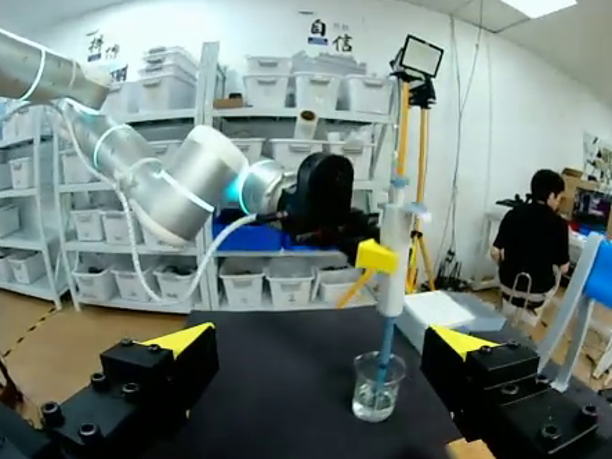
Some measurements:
If I'm looking through this camera, how far away is the spot at (x=221, y=82)? Answer in a sentence. -> The picture puts the spot at (x=221, y=82) at a depth of 6.2 ft.
Let me know the depth of the spot at (x=481, y=159). Answer in a sentence. -> From the lens, the spot at (x=481, y=159) is about 7.7 ft away.
What's the depth to the spot at (x=467, y=90)? Answer in a sentence. -> From the viewpoint of this photo, the spot at (x=467, y=90) is 7.1 ft away.
Work out how far the spot at (x=383, y=105) is from the camera's viewpoint. Answer in a sentence. -> Looking through the camera, the spot at (x=383, y=105) is about 5.4 ft away.
Can you tell if the spot at (x=467, y=201) is closer to the camera than the spot at (x=235, y=122)? (Y/N) -> N.
Checking: how far is the spot at (x=221, y=82) from the spot at (x=383, y=105)? Answer in a sentence. -> The distance separating the spot at (x=221, y=82) and the spot at (x=383, y=105) is roughly 3.9 ft.
